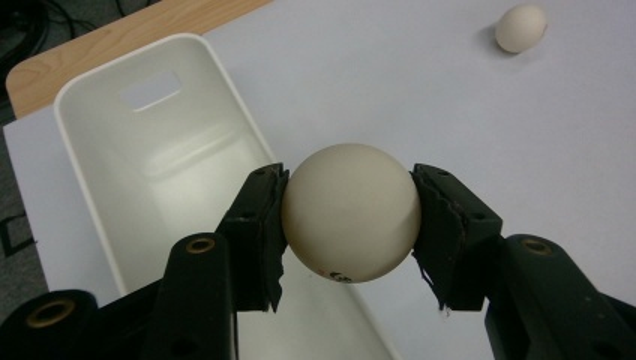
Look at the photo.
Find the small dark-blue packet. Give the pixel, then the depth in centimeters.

small dark-blue packet not visible

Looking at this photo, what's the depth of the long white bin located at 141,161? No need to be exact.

about 26 centimeters

